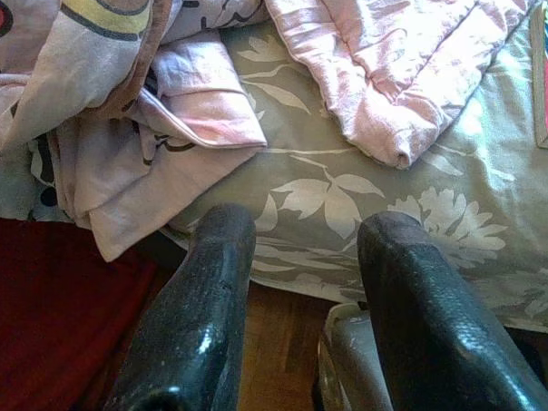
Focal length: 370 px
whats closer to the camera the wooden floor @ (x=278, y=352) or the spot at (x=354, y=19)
the spot at (x=354, y=19)
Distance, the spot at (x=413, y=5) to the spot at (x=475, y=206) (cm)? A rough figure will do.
16 centimetres
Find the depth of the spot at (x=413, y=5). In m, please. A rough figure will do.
0.28 metres
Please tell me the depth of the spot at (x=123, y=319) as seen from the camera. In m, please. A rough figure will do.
0.58 metres
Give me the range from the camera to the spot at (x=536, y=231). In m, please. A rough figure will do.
0.26 metres
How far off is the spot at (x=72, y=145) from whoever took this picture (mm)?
252 millimetres
